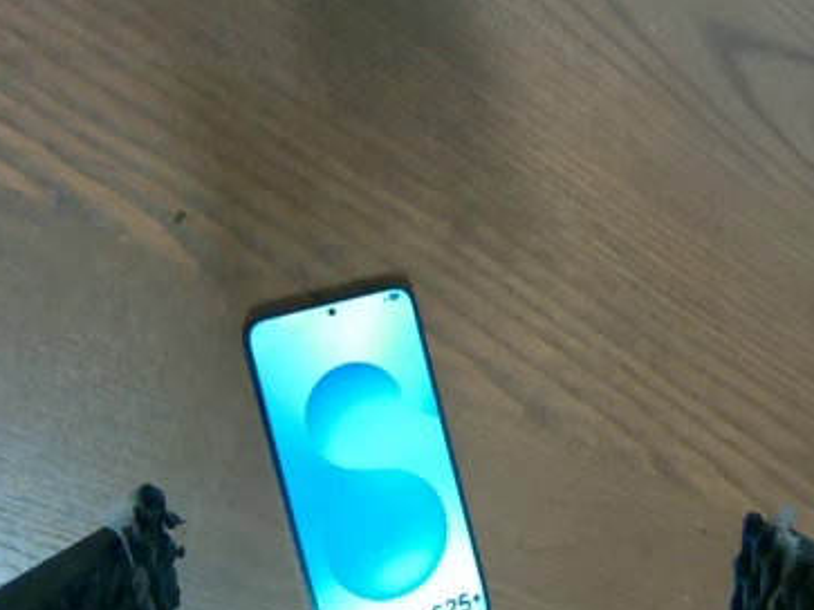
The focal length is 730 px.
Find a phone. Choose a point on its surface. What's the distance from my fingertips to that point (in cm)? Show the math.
Where the fingertips would meet: at (454, 566), depth ≈ 9.5 cm
Phone: at (337, 355), depth ≈ 30.3 cm
Forward = object depth − fingertip depth = 30.3 − 9.5 = 20.8 cm
Right of the fingertips ≈ -5.1 cm
Down from the fingertips ≈ -1.4 cm
Distance = √(forward² + right² + down²) = √(20.8² + (-5.1)² + (-1.4)²) = 21.5 cm
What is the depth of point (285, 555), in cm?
29.9
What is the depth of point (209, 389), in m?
0.291
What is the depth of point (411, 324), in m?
0.317
